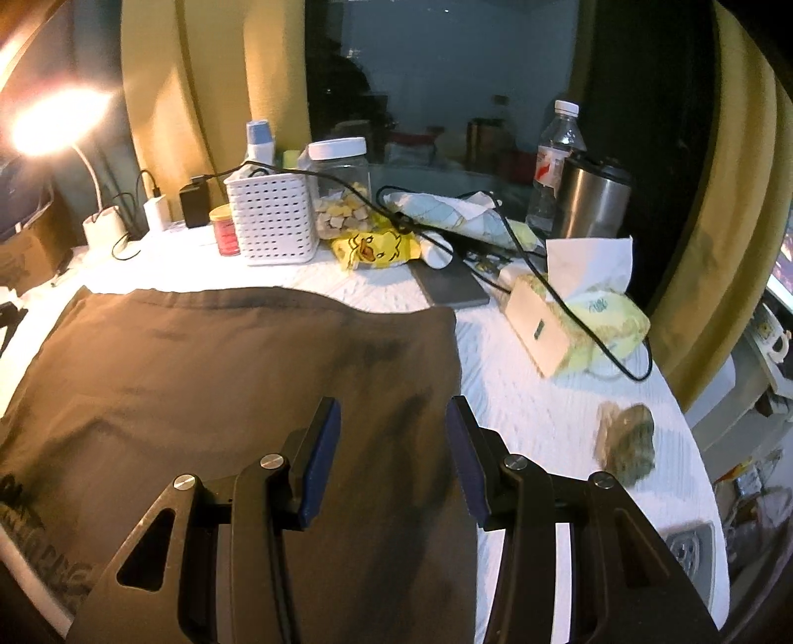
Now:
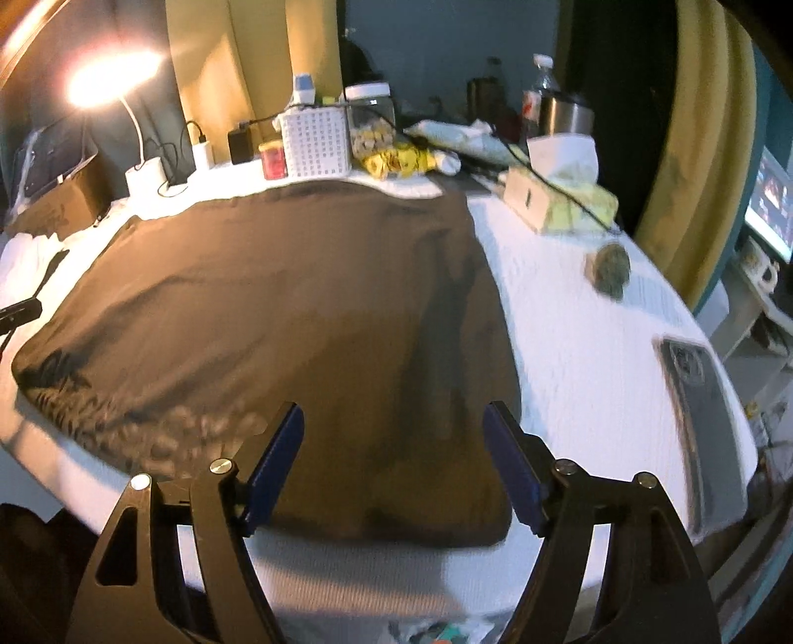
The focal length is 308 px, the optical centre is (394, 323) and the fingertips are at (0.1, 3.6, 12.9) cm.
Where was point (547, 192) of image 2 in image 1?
[567, 331]
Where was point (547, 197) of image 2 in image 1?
[566, 338]
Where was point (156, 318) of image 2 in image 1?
[88, 477]
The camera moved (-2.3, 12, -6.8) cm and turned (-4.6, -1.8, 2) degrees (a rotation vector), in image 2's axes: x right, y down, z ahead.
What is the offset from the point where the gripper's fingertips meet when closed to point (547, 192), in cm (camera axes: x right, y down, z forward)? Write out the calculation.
In image 1: (567, 331)
Lens distortion: too large to triangulate
Depth by eye ≈ 26.6 cm
Right of the camera ≈ 15.7 cm
Down from the camera ≈ -13.3 cm
Offset = (right, down, depth) − fingertips = (15.7, -13.3, 26.6) − (0.1, 3.6, 12.9) = (15.6, -16.9, 13.7) cm
Would closing now pinch that exact spot? no
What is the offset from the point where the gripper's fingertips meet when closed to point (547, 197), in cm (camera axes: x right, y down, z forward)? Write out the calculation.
In image 1: (566, 338)
Lens distortion: too large to triangulate
Depth by eye ≈ 26.5 cm
Right of the camera ≈ 15.6 cm
Down from the camera ≈ -12.8 cm
Offset = (right, down, depth) − fingertips = (15.6, -12.8, 26.5) − (0.1, 3.6, 12.9) = (15.5, -16.4, 13.6) cm
Would closing now pinch that exact spot? no
